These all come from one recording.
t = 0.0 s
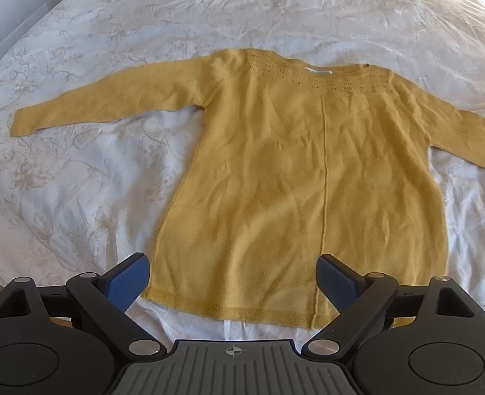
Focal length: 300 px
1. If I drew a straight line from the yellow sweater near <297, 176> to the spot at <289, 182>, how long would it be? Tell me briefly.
I'd say 16 mm.
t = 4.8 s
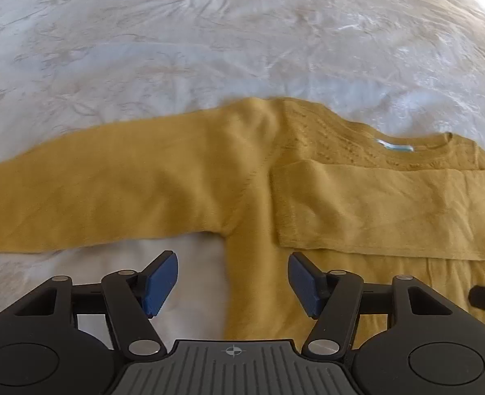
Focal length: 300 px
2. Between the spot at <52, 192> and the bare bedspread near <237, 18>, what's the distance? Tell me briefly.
About 386 mm, straight-line.
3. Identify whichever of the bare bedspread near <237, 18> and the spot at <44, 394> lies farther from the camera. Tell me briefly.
The bare bedspread near <237, 18>, it's more distant.
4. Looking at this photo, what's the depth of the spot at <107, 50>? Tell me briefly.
About 358 mm.
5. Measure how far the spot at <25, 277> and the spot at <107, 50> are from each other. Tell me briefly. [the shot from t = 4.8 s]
Around 316 mm, point to point.
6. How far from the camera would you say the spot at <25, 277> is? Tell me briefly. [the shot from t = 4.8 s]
Roughly 206 mm.
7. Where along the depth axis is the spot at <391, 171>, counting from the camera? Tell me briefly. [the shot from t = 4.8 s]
Maybe 303 mm.
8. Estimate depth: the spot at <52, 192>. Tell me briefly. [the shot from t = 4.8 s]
About 247 mm.
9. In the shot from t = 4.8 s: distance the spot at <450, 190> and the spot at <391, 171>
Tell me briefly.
85 mm or so.
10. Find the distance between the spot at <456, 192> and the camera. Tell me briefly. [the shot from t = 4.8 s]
It's 297 mm away.
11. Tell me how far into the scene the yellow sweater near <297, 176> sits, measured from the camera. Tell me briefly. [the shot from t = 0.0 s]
Roughly 411 mm from the viewpoint.
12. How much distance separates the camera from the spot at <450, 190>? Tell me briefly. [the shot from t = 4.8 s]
It's roughly 297 mm from the lens.
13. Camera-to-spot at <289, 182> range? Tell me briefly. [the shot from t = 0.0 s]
Its depth is about 405 mm.
